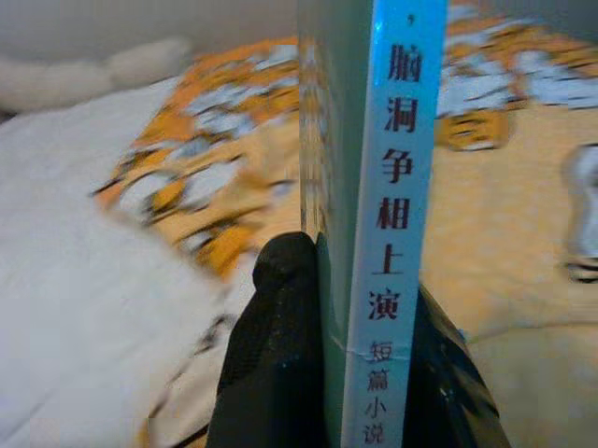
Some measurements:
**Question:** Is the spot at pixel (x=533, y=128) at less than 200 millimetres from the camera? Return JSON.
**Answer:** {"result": false}

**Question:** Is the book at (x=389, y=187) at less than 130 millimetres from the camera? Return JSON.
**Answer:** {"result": true}

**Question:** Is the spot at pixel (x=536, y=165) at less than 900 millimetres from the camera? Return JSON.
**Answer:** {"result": true}

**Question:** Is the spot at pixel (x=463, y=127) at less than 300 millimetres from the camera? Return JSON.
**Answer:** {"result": false}

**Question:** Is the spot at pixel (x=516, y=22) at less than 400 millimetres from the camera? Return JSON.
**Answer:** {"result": false}

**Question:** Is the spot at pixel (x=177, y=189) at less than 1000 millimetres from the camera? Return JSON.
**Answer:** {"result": true}

